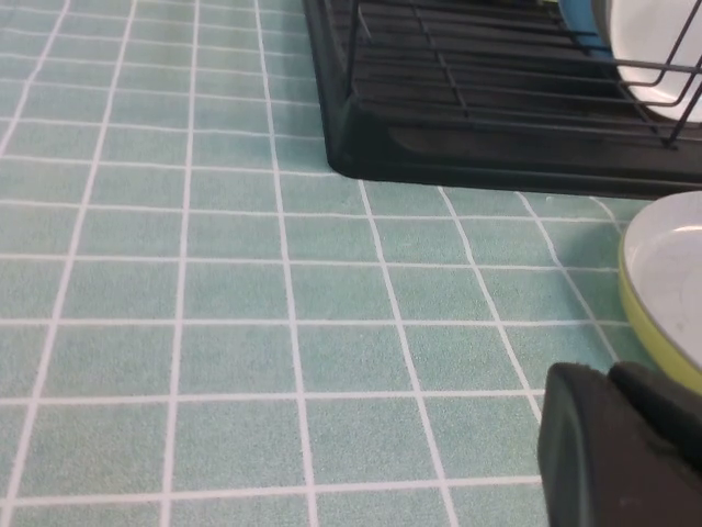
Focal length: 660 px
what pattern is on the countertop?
a grid of pale lines on green
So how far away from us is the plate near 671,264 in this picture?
35.4 cm.
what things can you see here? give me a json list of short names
["dish rack", "white plate or dish in the rack", "blue dish", "round dish with a yellow side", "tiled surface", "dark gripper fingers"]
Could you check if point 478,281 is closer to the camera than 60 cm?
Yes.
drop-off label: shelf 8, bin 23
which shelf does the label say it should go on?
shelf 8
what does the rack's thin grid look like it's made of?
metal wire
